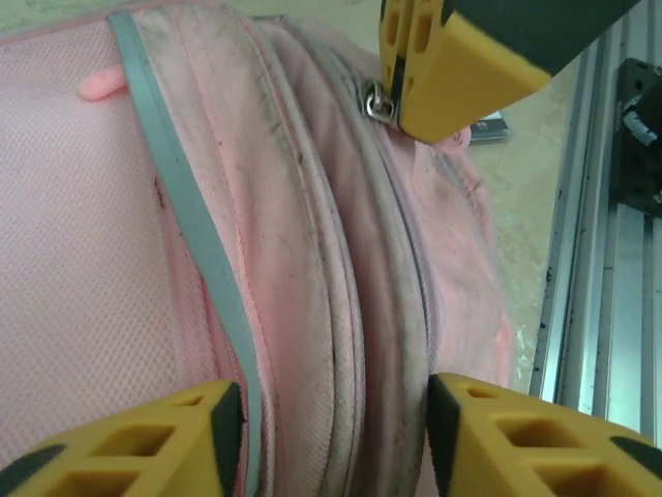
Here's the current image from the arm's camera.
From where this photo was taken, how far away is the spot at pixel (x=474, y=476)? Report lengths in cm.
6.6 cm
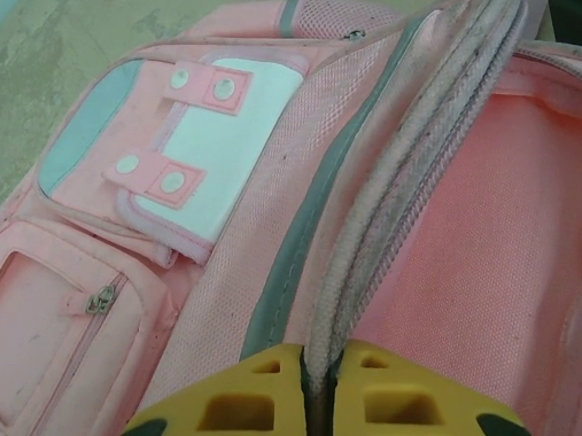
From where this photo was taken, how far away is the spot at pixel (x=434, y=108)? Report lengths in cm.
9.2 cm
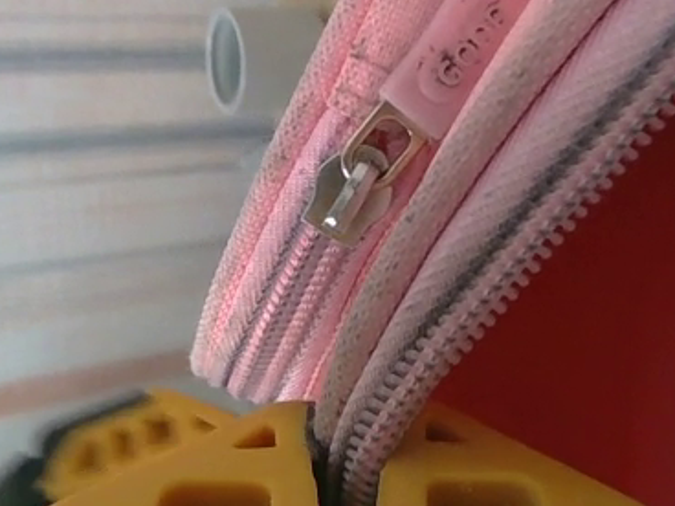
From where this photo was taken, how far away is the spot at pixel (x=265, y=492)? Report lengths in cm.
7.3 cm
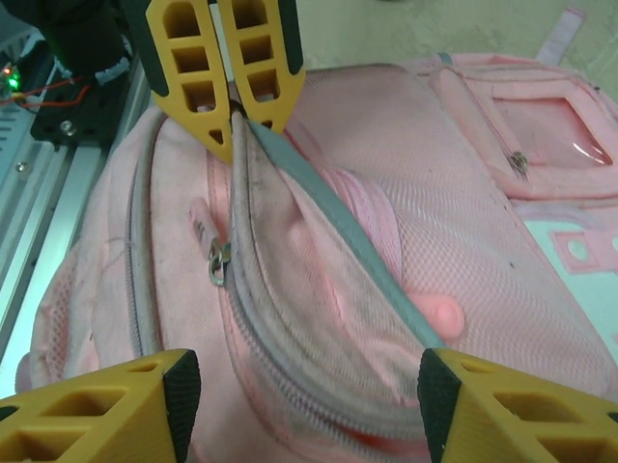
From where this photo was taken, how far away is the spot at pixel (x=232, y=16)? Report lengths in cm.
12.4 cm
